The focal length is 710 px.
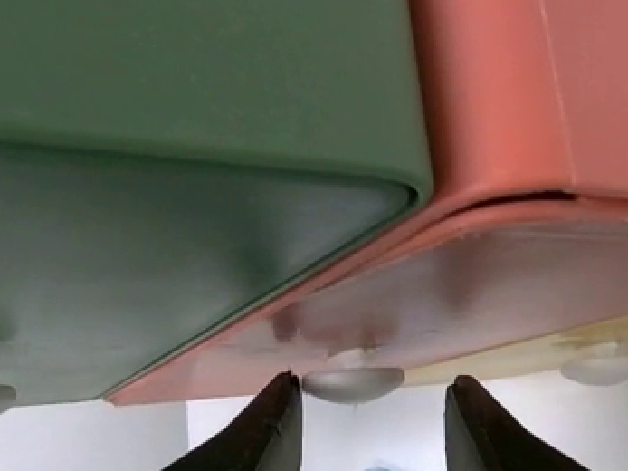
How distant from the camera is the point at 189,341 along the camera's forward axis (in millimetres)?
121

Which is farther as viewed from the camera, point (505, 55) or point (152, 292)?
point (152, 292)

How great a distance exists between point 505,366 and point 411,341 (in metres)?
0.095

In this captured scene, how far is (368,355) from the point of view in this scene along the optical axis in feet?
0.478

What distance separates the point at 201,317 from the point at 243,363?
0.178 feet

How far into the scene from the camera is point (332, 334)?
0.387 ft

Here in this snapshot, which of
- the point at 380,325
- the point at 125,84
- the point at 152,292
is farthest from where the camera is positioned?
the point at 380,325

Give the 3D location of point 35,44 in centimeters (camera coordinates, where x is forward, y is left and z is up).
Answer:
(4.2, 1.5, 1.1)

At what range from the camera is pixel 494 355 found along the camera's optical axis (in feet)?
0.593

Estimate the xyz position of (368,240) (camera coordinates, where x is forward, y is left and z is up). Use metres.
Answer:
(0.066, -0.005, 0.000)

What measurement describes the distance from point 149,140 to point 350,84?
1.5 centimetres

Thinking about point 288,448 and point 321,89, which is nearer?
point 321,89

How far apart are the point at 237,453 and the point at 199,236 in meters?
0.048

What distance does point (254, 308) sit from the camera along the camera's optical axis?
0.309 ft

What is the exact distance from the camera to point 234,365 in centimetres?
15.0

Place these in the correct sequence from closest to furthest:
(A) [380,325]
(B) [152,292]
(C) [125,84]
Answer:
(C) [125,84]
(B) [152,292]
(A) [380,325]

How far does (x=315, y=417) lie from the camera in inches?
16.72

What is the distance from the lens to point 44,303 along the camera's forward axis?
0.082 m

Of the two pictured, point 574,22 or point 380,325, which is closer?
point 574,22

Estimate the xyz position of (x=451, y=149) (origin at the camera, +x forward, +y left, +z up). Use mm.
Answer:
(57, -11, 7)

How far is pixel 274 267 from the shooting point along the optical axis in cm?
7.4

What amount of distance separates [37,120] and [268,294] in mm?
49
